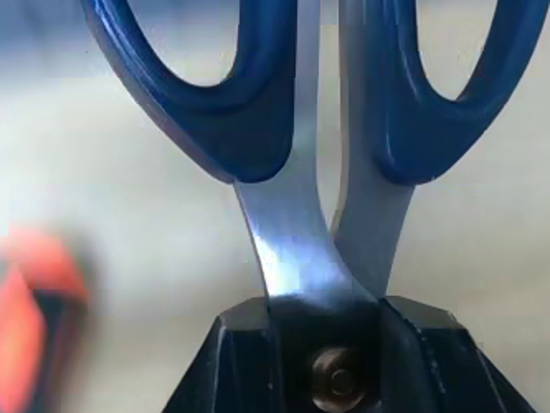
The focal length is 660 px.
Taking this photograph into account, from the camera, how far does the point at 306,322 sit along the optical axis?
9.5 cm

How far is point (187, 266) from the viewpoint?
0.675 ft

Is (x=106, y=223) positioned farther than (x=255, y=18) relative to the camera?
Yes

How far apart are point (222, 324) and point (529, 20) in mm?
66

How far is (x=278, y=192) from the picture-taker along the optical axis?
9.3 centimetres

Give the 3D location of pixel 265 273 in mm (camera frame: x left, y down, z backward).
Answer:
(1, 10, -94)

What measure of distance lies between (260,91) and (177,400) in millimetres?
42

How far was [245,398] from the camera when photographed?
7.2 cm

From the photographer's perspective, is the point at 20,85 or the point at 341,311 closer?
the point at 341,311

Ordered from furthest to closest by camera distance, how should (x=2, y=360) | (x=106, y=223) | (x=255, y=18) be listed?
(x=106, y=223) > (x=2, y=360) > (x=255, y=18)

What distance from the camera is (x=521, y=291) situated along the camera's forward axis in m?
0.204

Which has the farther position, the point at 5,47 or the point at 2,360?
the point at 5,47

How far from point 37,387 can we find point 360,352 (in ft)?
0.402

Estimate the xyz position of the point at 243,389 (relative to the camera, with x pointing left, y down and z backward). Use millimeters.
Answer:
(4, 21, -73)

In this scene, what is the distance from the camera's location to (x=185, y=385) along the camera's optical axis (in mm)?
78

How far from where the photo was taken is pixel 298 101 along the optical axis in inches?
3.66

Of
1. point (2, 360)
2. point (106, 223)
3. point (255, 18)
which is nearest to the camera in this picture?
point (255, 18)

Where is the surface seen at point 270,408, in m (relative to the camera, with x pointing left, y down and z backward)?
(0.001, 0.022, -0.070)

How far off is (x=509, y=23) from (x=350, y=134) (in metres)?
0.031

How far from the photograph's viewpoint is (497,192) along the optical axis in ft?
0.733

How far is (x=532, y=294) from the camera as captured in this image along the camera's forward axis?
0.668 ft

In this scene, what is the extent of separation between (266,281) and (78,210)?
137 mm
